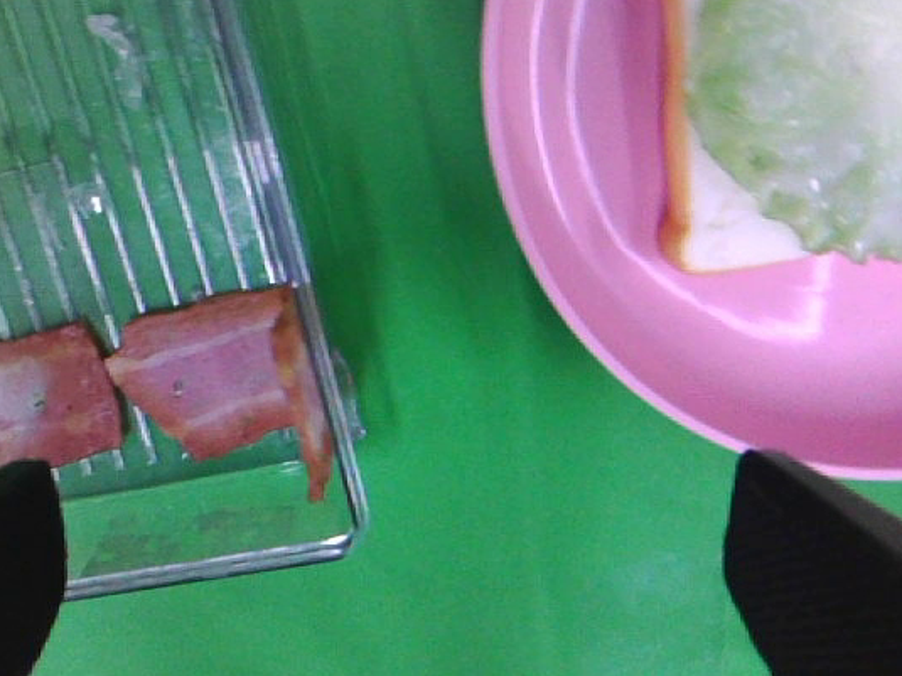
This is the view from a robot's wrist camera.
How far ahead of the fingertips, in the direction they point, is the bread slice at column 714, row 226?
Approximately 10.6 centimeters
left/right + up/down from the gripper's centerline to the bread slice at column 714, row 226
Right: 8.4 centimeters, up: 1.2 centimeters
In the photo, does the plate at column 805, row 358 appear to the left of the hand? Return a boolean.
False
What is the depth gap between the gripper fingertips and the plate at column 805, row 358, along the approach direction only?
Approximately 11.5 centimeters
